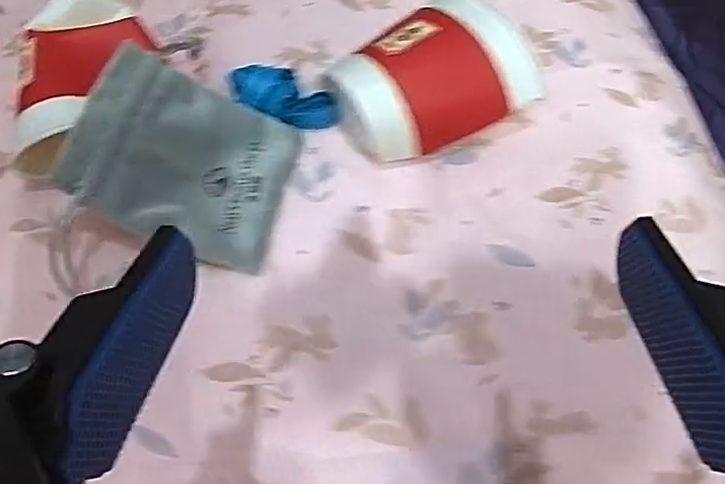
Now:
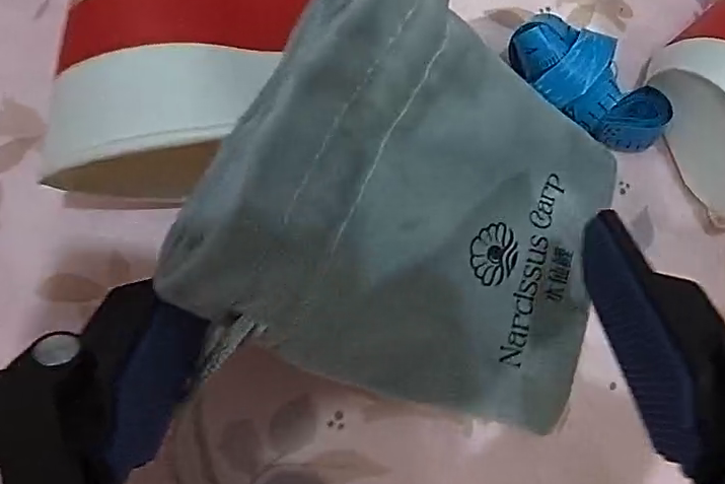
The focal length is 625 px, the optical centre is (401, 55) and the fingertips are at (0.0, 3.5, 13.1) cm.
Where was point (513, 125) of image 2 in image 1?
[216, 117]
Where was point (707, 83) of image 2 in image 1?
[334, 78]
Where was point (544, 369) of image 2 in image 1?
[247, 236]
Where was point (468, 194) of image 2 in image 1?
[191, 146]
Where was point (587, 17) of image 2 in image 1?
[297, 64]
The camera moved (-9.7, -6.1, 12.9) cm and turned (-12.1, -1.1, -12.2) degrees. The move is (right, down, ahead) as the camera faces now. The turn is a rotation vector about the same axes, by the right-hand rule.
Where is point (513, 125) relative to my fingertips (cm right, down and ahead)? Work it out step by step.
In image 1: (216, 117)
Lens distortion: small
Corrected for the turn = (216, 117) rotated by (12.1, 1.1, 12.2) degrees = (233, -54)
Shift in x = 233 - 513 = -280 px
Pixels from centre = 233 - 401 = -168 px
Depth = (focal length × move right - pixels from centre × move ahead) / shift = (625 × (-9.7) - (-168) × 12.9) / (-280) = (-6062.5 - (-2167.2)) / (-280) = -3895.3 / (-280) = 13.9 cm
Right of the camera = (x - centre x) × depth / focal length = (513 - 401) × 13.9 / 625 = 2.5 cm
Down from the camera = (y - centre y) × depth / focal length = (125 - 55) × 13.9 / 625 = 1.6 cm
From the fingertips = (right, down, depth) - fingertips = (2.5, 1.6, 13.9) - (0.0, 3.5, 13.1) = (2.5, -1.9, 0.8) cm
Between the fingers? maybe
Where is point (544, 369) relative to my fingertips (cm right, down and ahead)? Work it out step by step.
In image 1: (247, 236)
Lens distortion: large, but it has little effect on this depth
Corrected for the turn = (247, 236) rotated by (12.1, 1.1, 12.2) degrees = (245, 66)
Shift in y = 66 - 369 = -303 px
Pixels from centre = 66 - 55 = 11 px
Depth = (focal length × move down - pixels from centre × move ahead) / shift = (625 × (-6.1) - 11 × 12.9) / (-303) = (-3812.5 - 141.9) / (-303) = -3954.4 / (-303) = 13.1 cm
Right of the camera ≈ 3.3 cm
Down from the camera ≈ 7.4 cm
From the fingertips = (right, down, depth) - fingertips = (3.3, 7.4, 13.1) - (0.0, 3.5, 13.1) = (3.3, 3.9, 0.0) cm
Between the fingers? no
